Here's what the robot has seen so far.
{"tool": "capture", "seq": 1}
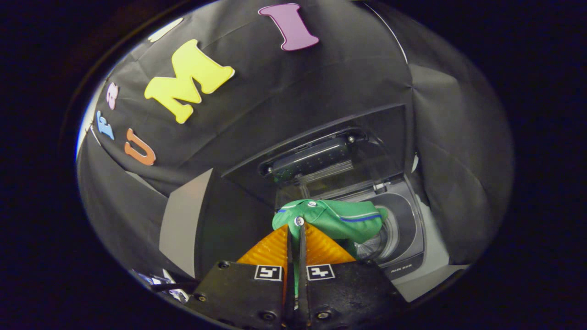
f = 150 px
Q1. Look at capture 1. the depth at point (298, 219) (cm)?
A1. 13.7 centimetres

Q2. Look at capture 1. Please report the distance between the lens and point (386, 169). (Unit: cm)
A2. 28.7 centimetres

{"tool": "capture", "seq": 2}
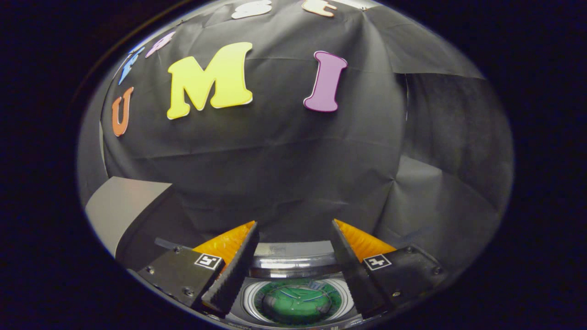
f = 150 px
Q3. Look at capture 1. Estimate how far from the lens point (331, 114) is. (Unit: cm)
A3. 60.0 centimetres

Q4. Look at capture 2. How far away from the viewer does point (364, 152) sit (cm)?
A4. 51.8 centimetres

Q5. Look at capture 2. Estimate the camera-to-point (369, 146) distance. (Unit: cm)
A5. 50.3 centimetres

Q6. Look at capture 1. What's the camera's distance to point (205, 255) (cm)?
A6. 19.5 centimetres

